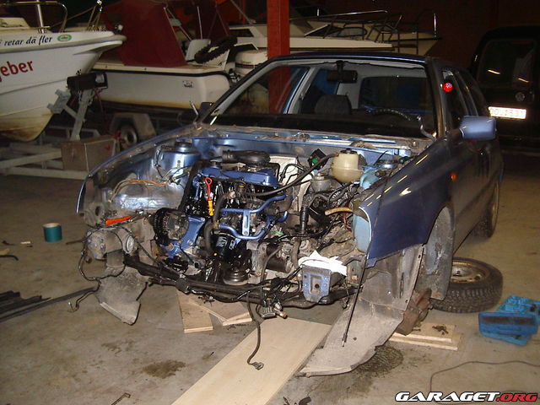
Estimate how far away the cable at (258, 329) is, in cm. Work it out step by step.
Opposite edges: (255, 306), (256, 370)
Physical size: about 28.5 cm
Size in the image = sqrt((256 - 255)^2 + (370 - 306)^2) = 64 px
Focal length: about 590 px
Depth = focal length * physical size / size in the image = 590 * 28.5 / 64 = 262.7 cm
